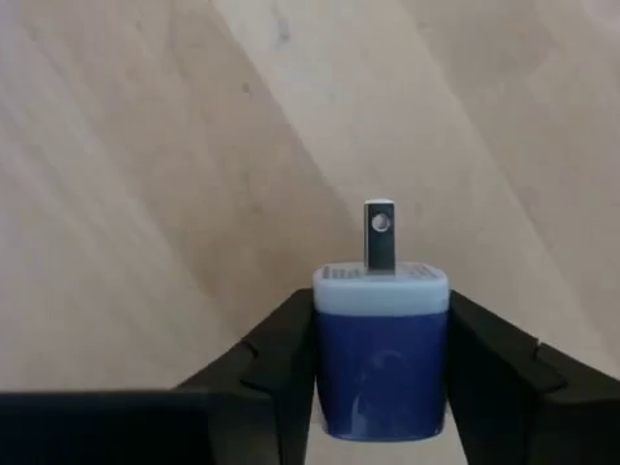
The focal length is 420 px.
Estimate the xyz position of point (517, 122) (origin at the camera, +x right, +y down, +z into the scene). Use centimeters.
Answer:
(6.3, -3.4, 12.4)

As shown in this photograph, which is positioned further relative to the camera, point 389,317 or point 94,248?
point 94,248

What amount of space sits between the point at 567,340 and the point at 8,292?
0.167 metres

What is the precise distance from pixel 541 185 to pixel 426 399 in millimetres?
78

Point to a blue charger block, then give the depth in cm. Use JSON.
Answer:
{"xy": [380, 349], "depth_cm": 8.5}

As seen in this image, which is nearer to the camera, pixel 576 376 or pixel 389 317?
pixel 576 376

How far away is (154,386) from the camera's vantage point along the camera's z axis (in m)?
0.124

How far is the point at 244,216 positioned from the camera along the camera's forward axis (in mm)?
123

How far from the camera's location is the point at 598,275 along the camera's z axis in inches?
4.96

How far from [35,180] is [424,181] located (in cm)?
11.1

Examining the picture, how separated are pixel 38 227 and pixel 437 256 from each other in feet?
0.378

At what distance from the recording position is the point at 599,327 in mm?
126

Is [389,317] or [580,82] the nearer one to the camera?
[389,317]

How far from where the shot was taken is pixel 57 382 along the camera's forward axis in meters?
0.123

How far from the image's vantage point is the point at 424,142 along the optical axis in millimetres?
124

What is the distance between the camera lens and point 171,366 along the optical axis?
0.405 ft

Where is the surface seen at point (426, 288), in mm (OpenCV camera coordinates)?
(24, 12, 85)

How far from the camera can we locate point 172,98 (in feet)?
0.400
